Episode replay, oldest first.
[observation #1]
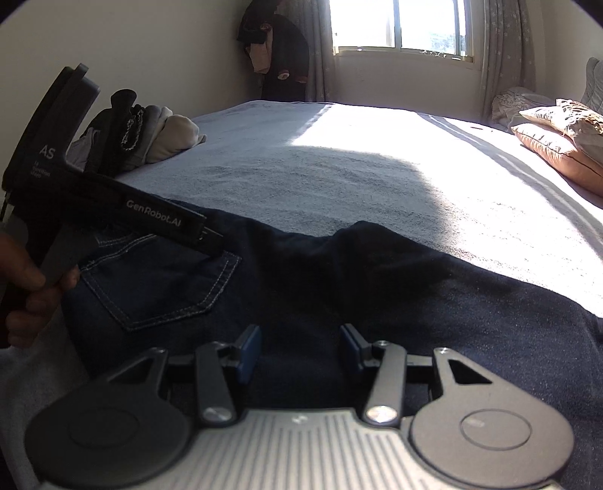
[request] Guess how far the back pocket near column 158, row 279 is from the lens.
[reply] 7.6 inches
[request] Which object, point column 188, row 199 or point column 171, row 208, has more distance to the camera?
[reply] point column 188, row 199
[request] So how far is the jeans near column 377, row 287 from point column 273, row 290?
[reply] 2.6 inches
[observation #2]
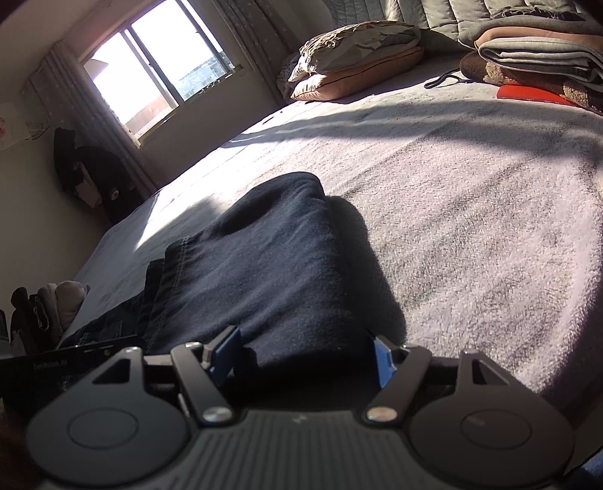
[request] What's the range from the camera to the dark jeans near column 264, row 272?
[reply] 8.2 inches
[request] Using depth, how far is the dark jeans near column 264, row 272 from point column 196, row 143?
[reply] 104.3 inches
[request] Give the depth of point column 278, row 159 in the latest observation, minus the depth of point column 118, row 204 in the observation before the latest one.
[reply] 16.3 inches
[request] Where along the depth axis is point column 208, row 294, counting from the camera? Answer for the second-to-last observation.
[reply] 7.1 inches
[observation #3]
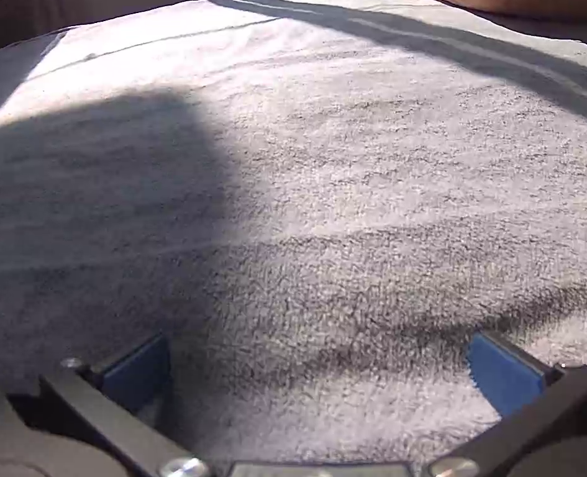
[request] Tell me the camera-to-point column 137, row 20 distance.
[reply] 43.1 inches
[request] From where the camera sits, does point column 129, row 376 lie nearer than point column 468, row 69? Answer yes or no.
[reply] yes
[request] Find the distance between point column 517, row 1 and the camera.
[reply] 23.4 inches
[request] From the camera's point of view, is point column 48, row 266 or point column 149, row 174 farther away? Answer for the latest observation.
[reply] point column 149, row 174
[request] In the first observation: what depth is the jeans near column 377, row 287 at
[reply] 6.6 inches
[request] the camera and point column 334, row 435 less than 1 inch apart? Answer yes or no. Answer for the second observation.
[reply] no
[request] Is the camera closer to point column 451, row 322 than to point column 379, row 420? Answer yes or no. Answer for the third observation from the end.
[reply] no
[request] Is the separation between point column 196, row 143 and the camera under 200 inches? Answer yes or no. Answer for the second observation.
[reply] yes
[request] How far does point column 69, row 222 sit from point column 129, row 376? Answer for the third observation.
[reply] 6.8 inches
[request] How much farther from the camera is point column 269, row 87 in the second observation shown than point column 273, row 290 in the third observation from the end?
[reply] 77.1 inches
